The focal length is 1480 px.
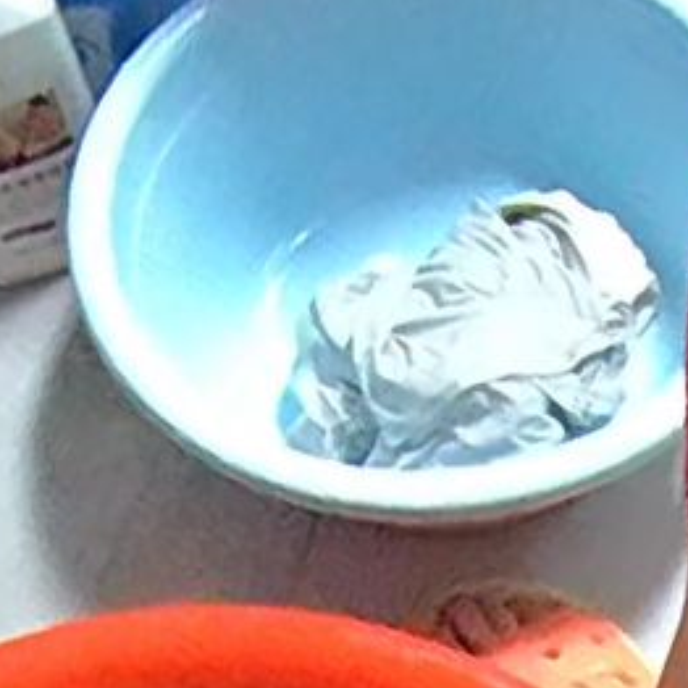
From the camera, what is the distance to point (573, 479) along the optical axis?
0.65 m

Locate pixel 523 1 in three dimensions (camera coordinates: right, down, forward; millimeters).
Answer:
(101, -192, 827)

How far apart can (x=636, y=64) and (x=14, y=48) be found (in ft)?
1.09

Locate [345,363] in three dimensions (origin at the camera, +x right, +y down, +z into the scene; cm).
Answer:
(0.1, 1.0, 75.7)

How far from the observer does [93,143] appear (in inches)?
29.93

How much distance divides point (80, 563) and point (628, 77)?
41.2 centimetres

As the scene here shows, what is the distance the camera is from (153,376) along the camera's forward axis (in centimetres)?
67.7

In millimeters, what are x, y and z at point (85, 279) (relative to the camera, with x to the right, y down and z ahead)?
(-123, -31, 723)

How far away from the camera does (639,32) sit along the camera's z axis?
796 mm

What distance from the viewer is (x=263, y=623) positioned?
60.5 cm

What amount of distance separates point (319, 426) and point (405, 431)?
0.409 ft

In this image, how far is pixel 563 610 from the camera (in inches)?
28.65

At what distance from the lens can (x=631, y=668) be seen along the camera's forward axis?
0.69m

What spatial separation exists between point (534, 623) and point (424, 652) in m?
0.15

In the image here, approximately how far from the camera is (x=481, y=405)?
0.69 metres

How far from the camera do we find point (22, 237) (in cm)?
85.9
